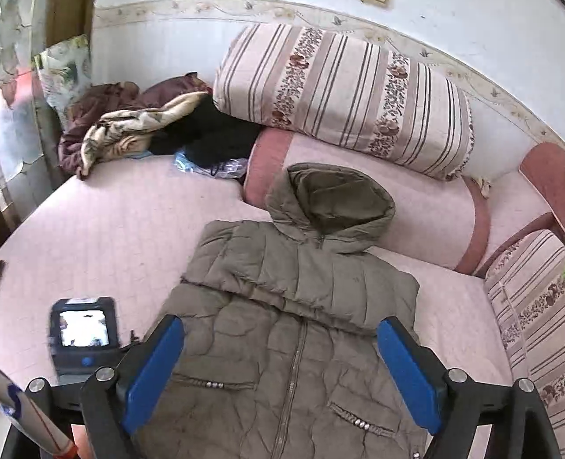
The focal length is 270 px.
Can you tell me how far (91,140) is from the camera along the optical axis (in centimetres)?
64.1

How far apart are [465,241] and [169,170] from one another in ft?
3.164

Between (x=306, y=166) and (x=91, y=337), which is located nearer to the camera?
(x=91, y=337)

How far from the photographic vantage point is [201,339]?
1.305 feet

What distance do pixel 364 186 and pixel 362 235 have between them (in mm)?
127

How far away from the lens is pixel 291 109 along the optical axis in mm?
690

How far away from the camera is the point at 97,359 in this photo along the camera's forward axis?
216 millimetres

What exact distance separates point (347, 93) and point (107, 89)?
2.942 feet

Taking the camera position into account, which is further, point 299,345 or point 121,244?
point 121,244

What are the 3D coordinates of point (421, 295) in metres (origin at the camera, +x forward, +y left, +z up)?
(0.641, -0.373, -0.173)

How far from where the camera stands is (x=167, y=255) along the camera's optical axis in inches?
21.70

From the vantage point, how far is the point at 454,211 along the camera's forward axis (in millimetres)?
727

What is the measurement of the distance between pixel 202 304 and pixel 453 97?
35.05 inches

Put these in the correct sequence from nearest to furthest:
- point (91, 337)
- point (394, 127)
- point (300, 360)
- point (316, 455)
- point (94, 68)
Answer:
point (91, 337), point (316, 455), point (300, 360), point (394, 127), point (94, 68)

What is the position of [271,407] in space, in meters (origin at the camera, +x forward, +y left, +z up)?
(0.336, 0.016, -0.261)

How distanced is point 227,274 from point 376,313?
293 millimetres

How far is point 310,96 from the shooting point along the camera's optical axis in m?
0.661

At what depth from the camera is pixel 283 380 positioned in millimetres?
379

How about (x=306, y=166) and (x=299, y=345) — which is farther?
(x=306, y=166)

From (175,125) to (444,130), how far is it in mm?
838

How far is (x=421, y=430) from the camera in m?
0.325

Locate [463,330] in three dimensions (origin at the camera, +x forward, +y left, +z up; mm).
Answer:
(570, -489, -263)

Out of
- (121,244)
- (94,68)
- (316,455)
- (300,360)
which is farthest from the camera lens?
(94,68)
